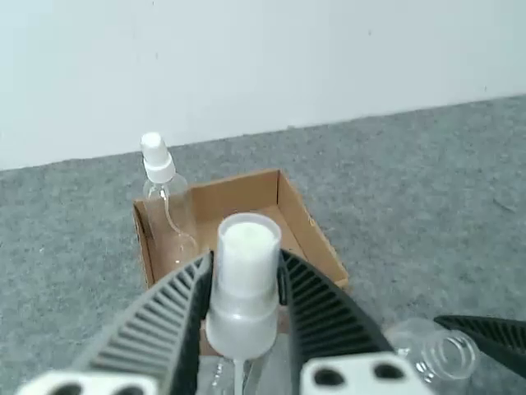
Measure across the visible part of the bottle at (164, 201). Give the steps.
Physical span ≈ 3.9 cm
Edges: (144, 205), (189, 197)
Span in the image = √((189 − 144)² + (205 − 197)²) = 46 px
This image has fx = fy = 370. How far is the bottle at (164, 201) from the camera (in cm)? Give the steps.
Depth = focal length × physical span ÷ span in the image = 370 × 3.9 ÷ 46 = 31.4 cm
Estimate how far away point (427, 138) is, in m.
0.55
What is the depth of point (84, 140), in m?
0.48
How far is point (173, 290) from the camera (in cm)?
10.6
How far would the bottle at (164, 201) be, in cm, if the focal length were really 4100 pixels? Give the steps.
Depth = focal length × physical span ÷ span in the image = 4100 × 3.9 ÷ 46 = 347.6 cm
